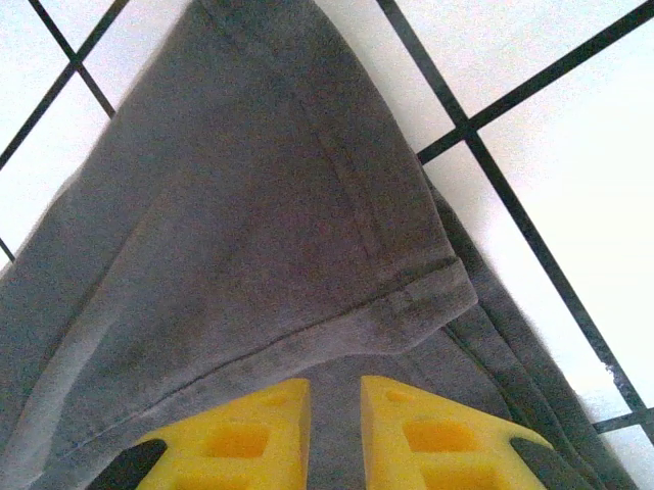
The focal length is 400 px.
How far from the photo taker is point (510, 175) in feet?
0.366

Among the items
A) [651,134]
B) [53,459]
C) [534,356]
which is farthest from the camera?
[53,459]

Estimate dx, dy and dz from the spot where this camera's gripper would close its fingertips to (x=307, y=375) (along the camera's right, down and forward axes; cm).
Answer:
(-0.9, 1.1, 5.4)

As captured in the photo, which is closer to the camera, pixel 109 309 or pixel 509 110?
pixel 509 110

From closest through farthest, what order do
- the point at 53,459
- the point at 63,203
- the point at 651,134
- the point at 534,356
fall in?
the point at 651,134, the point at 534,356, the point at 63,203, the point at 53,459

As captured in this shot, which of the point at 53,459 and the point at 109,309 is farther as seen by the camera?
the point at 53,459

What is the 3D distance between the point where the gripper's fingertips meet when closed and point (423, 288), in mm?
42

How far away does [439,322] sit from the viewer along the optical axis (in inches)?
4.64

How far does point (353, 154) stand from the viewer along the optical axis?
117 mm

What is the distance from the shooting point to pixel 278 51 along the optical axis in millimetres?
116

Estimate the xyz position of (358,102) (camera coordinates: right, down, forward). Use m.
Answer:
(0.009, -0.041, 0.112)

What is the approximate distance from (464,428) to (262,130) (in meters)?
0.098

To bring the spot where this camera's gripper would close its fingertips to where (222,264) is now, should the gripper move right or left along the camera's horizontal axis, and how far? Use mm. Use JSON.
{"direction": "left", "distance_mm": 38}

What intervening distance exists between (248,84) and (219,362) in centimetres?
9.6

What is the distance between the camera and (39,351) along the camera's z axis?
187mm

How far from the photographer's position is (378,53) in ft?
0.373

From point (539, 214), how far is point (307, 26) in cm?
8.3

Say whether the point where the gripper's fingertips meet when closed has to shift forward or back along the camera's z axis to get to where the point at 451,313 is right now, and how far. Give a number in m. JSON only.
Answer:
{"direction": "forward", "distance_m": 0.024}

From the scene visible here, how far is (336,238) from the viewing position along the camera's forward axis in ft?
0.410

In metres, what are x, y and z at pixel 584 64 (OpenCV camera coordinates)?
(0.064, -0.046, 0.099)

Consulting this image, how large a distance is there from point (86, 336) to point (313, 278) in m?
0.107

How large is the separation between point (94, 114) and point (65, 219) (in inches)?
1.67

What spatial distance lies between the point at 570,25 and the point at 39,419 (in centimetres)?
25.4

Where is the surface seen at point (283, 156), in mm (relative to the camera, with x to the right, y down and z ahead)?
(-13, -29, 125)

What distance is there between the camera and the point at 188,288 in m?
0.148

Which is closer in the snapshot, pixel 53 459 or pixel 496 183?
pixel 496 183

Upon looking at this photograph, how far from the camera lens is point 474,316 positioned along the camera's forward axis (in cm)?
12.4
